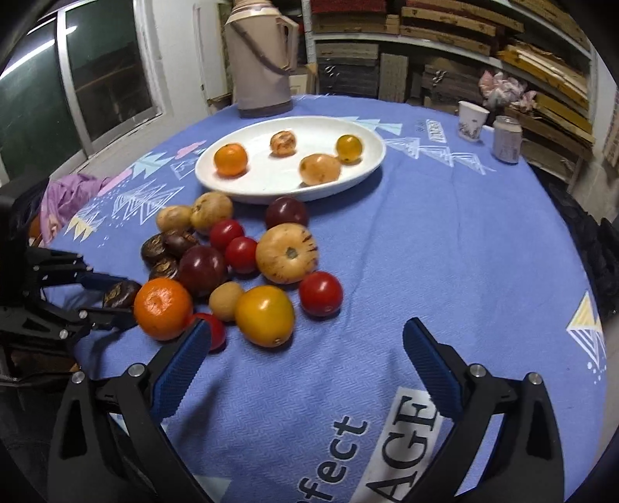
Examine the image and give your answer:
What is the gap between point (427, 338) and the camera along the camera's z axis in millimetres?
87

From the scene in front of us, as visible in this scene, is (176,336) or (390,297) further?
(390,297)

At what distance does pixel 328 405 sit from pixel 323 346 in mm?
40

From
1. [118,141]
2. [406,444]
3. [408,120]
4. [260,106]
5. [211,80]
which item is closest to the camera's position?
[406,444]

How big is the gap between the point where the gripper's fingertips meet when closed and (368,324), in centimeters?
5.0

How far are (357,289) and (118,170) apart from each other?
144.1cm

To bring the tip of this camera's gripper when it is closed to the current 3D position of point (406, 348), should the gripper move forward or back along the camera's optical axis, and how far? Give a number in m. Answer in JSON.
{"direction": "back", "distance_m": 0.022}

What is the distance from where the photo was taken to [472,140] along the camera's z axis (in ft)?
1.277

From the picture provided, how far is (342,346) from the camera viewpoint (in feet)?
0.476

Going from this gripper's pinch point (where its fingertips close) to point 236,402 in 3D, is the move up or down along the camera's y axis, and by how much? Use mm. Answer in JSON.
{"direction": "down", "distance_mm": 53}

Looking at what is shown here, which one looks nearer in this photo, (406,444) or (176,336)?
(406,444)

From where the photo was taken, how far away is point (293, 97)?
65.4cm

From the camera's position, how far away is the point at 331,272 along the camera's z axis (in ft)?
0.617

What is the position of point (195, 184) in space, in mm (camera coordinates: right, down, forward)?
(-163, -104, 313)

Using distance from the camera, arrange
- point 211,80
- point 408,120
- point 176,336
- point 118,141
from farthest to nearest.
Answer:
point 211,80
point 118,141
point 408,120
point 176,336

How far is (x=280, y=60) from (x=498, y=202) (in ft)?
1.882

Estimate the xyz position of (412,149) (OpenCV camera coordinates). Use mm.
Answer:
(179, -176, 344)

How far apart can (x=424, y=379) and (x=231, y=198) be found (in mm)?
224

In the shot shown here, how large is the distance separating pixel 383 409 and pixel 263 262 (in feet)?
0.417

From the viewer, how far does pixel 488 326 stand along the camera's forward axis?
13.7cm

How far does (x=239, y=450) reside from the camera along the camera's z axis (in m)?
0.097

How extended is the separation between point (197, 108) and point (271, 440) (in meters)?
1.779

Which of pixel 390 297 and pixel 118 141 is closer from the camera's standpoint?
pixel 390 297

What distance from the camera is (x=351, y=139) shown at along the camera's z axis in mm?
273

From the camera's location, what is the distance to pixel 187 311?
5.77 inches

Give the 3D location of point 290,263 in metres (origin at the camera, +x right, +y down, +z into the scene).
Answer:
(-0.011, 0.006, 0.167)

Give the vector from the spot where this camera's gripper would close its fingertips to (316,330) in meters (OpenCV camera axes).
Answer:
(0.006, 0.014, 0.026)
